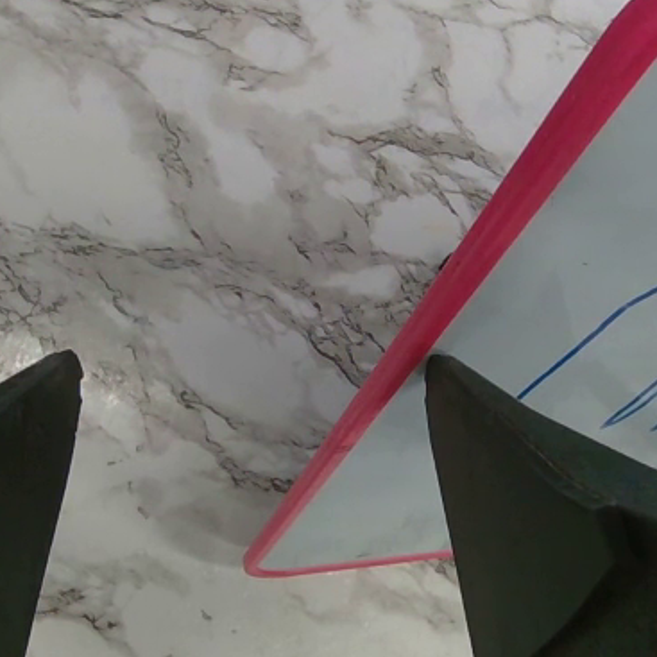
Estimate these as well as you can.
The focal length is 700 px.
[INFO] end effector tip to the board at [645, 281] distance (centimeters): 8.0
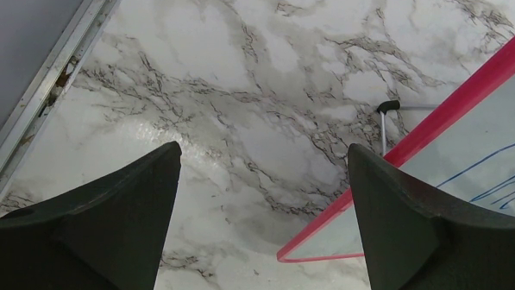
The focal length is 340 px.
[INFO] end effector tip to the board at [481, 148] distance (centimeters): 8.9
